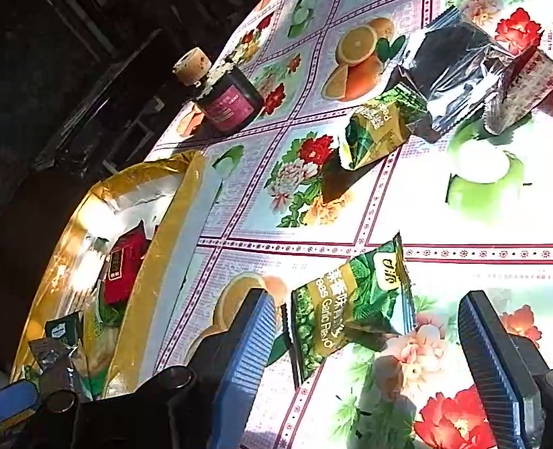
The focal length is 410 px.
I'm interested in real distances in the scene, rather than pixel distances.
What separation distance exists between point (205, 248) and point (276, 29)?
0.326 metres

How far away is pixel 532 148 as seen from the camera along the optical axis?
6.91 inches

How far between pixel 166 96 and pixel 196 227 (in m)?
1.834

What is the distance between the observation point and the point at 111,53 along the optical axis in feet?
10.407

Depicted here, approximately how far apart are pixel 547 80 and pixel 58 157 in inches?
69.06

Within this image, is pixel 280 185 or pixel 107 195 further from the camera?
pixel 107 195

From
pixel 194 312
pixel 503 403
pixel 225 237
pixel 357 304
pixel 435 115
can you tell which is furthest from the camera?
pixel 225 237

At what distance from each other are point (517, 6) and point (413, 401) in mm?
260

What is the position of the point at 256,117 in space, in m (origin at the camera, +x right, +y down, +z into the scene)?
(-0.022, -0.106, 0.406)

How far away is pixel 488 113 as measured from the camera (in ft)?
0.660

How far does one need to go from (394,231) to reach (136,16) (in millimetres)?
3549

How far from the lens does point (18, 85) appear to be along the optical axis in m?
2.624

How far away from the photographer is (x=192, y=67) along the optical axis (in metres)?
0.365

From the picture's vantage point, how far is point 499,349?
0.262 feet

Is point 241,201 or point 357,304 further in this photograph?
point 241,201

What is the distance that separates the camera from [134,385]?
252mm

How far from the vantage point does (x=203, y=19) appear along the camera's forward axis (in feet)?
5.163

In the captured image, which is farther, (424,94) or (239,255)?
(239,255)

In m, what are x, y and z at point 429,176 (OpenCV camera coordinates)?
(0.083, -0.026, 0.211)

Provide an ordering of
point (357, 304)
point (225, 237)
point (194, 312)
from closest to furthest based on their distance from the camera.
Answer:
point (357, 304)
point (194, 312)
point (225, 237)

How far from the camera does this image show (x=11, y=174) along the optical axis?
8.541 ft

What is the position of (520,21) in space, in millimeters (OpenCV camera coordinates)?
(159, -137, 217)

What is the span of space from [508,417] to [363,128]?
0.190 meters
